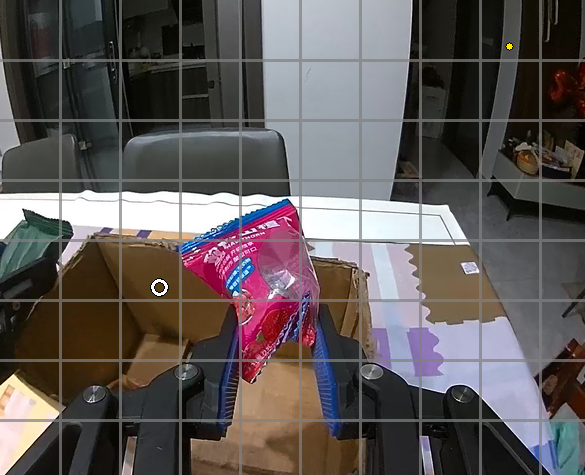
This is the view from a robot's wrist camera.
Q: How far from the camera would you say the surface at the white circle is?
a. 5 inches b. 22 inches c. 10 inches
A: c.
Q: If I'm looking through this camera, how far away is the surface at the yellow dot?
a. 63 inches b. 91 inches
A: a.
